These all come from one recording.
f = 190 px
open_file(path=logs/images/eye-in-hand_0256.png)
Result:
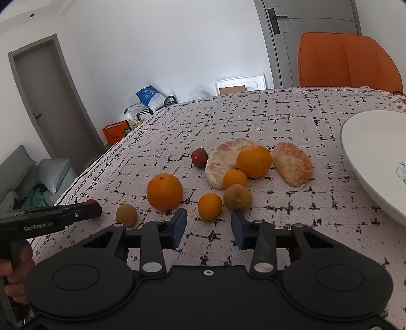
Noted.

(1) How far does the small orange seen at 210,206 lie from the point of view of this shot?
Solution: 17.2 centimetres.
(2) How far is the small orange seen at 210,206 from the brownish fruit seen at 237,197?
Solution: 2.7 centimetres.
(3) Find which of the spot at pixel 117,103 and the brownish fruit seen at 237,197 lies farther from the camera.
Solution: The spot at pixel 117,103.
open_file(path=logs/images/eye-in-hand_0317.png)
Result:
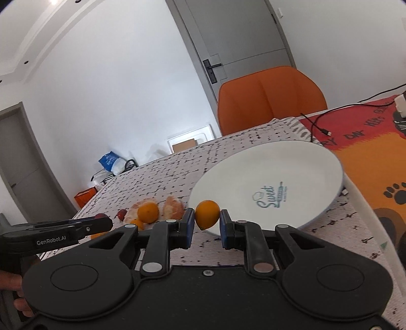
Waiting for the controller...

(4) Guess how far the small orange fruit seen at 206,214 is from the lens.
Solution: 13.0 centimetres.
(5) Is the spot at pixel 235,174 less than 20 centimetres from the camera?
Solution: No.
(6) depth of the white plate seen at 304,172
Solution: 24.8 centimetres.
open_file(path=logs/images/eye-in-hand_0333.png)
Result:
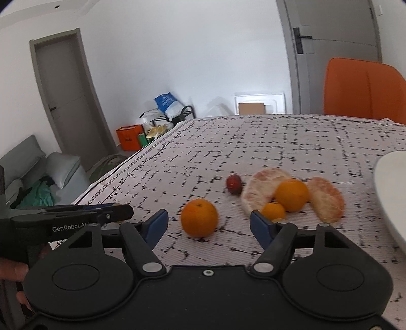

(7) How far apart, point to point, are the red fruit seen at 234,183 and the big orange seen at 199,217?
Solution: 7.2 centimetres.
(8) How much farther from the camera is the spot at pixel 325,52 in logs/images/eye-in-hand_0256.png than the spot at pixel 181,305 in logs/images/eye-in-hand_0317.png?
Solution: 46.1 centimetres.
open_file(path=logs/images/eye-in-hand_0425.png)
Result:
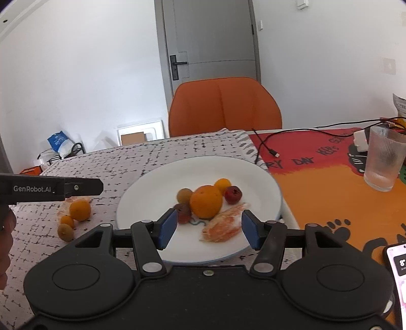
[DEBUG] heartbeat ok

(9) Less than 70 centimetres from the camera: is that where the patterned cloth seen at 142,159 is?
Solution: Yes.
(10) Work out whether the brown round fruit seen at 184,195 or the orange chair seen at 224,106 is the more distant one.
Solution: The orange chair.
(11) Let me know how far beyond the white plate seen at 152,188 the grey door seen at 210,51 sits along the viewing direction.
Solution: 117.6 centimetres.
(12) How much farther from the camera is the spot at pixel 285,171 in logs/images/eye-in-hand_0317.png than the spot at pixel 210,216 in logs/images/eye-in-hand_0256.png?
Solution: 10.4 centimetres.
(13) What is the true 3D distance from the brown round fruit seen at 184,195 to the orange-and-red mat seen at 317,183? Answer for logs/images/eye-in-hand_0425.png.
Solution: 22.5 centimetres.
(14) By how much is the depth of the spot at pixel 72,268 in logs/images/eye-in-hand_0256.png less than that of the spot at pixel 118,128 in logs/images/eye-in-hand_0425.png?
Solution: 164.9 centimetres.
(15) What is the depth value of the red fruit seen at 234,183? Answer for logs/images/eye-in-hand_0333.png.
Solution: 23.6 centimetres.
